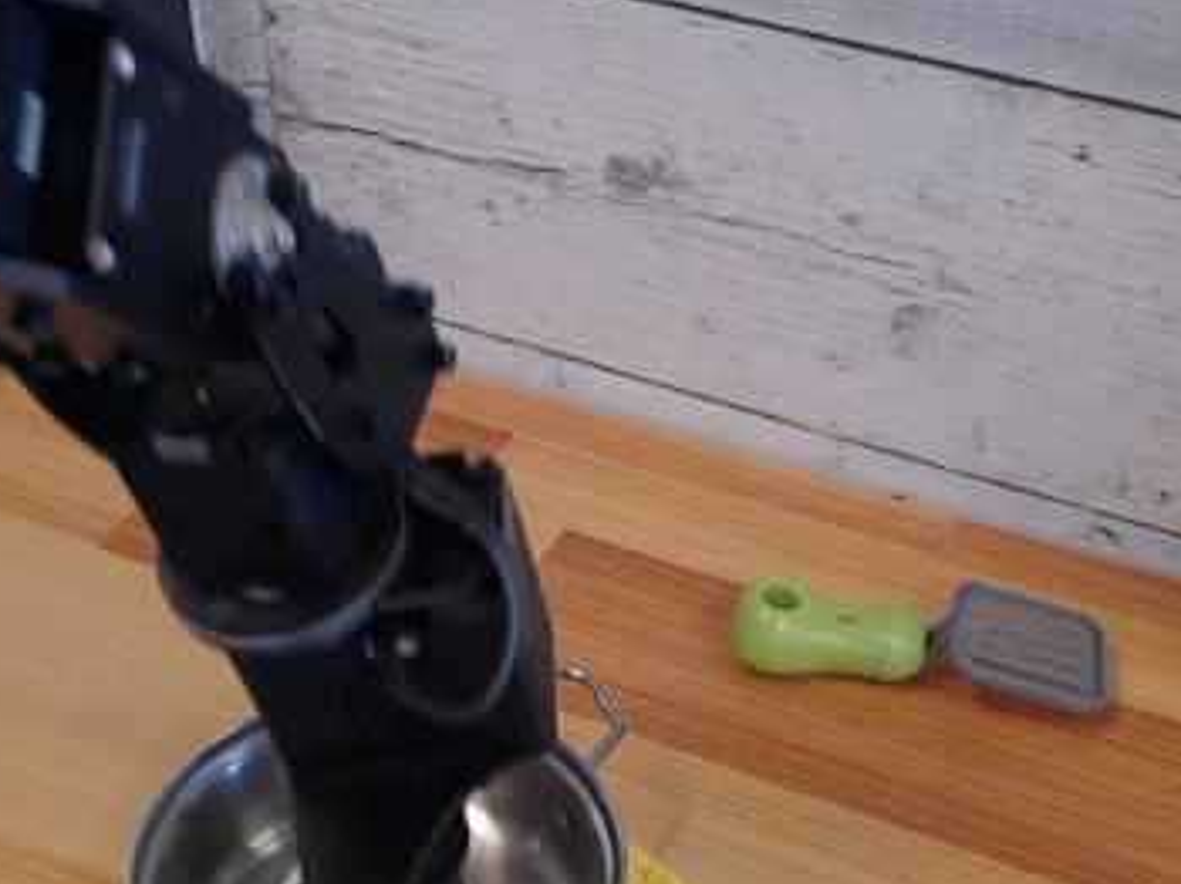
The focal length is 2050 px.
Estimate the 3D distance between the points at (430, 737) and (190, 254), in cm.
11.4
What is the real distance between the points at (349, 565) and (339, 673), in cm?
2.1
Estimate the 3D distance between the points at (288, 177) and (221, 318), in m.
0.023
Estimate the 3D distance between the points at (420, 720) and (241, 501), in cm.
5.8
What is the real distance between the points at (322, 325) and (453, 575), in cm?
4.9
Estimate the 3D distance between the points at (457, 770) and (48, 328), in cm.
12.1
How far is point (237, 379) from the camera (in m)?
0.293
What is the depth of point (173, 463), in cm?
29.2
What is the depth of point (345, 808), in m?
0.345
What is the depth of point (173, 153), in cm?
24.3
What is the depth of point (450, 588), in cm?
31.2
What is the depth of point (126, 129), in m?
0.233
